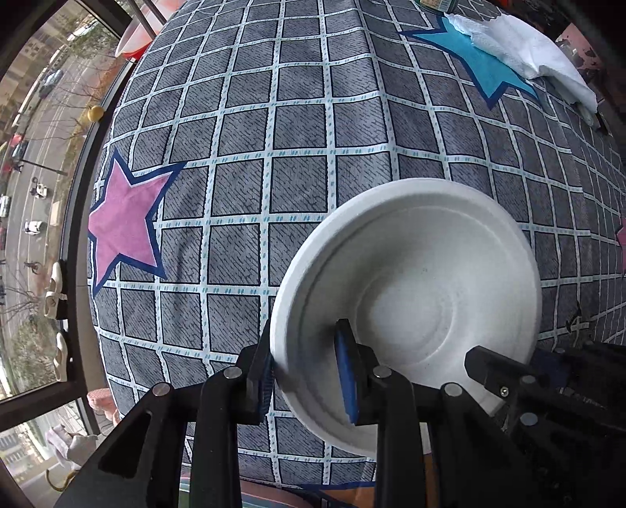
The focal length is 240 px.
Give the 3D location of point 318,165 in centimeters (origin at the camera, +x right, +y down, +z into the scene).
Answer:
(0.5, -5.6, 12.8)

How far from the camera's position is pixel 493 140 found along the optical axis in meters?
0.118

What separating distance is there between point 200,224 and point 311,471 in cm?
18.3

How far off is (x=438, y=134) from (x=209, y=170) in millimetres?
147

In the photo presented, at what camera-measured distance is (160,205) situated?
0.133 m

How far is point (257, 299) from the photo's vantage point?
0.424 ft

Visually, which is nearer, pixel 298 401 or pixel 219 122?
pixel 298 401

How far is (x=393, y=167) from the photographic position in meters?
0.123

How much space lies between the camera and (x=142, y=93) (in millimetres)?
135

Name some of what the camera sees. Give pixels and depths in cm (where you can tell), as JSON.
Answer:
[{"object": "window", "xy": [35, 156]}, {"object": "blue star", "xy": [473, 59]}, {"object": "white paper bowl", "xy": [415, 297]}, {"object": "pink star", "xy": [123, 219], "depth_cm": 13.2}, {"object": "grey checked tablecloth", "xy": [297, 129], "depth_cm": 12.9}]

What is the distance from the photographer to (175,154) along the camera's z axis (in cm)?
13.3

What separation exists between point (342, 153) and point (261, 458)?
0.208 meters

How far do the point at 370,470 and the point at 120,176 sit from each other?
28.5cm

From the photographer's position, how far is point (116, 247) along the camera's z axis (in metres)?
0.132

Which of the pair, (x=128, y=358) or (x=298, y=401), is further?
(x=128, y=358)

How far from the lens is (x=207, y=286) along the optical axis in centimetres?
13.1

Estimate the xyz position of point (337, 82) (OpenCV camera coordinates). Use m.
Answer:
(0.018, -0.124, 0.127)
